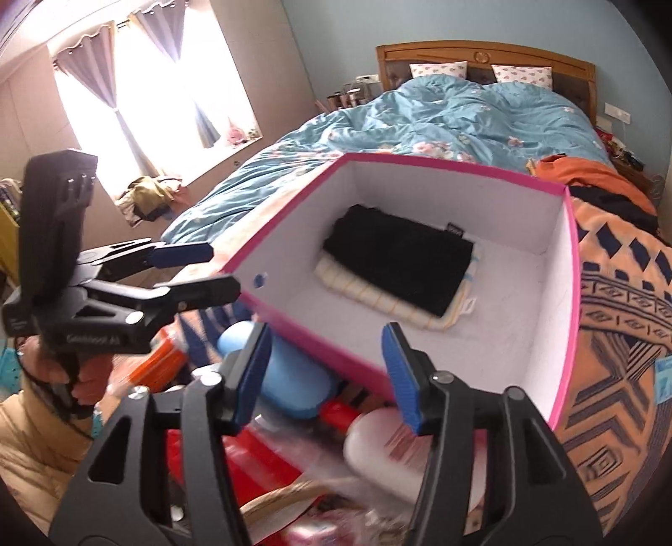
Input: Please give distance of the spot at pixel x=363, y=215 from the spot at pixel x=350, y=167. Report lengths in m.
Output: 0.08 m.
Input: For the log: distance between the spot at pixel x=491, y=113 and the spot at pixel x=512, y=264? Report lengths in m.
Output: 1.01 m.
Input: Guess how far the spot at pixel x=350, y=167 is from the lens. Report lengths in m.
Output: 0.35 m.
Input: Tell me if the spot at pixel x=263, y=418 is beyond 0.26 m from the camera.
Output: No.
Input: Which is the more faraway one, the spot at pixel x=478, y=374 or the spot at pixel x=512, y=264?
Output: The spot at pixel x=512, y=264.
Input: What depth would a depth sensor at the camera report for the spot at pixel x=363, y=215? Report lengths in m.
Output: 0.33 m.
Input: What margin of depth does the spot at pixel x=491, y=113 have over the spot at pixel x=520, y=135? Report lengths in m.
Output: 0.11 m.
